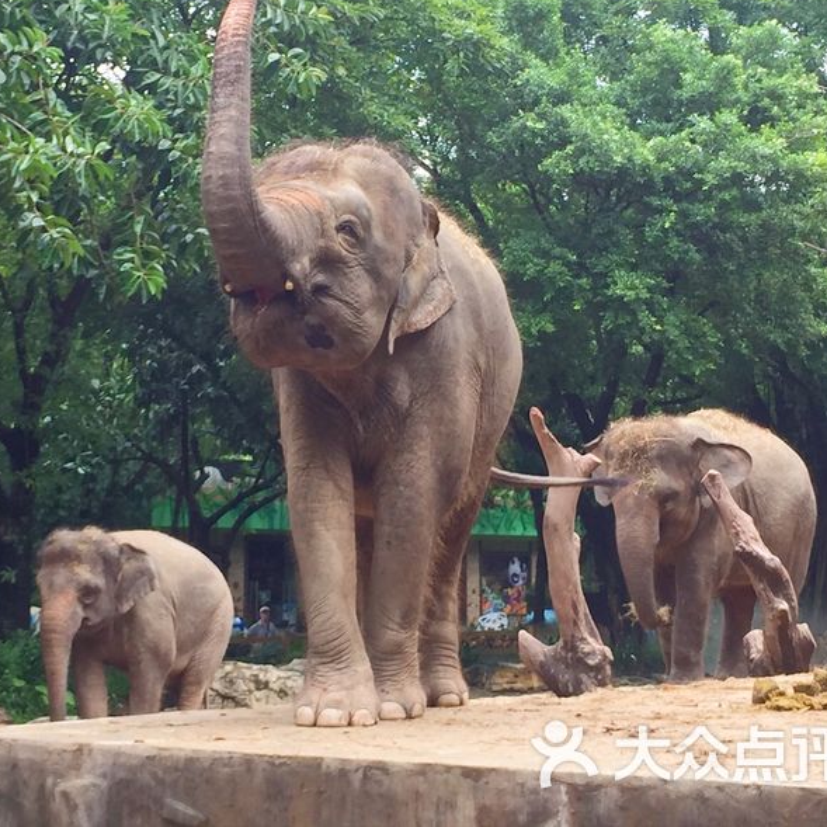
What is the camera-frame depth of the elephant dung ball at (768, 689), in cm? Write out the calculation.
Opposite edges: (751, 691), (782, 691)
Actual size parallel to the image plane ≈ 10.3 cm
Apparent size = 782 - 751 = 31 px
Focal length ≈ 1610 px
Depth = focal length * actual size / apparent size = 1610 * 10.3 / 31 = 534.9 cm
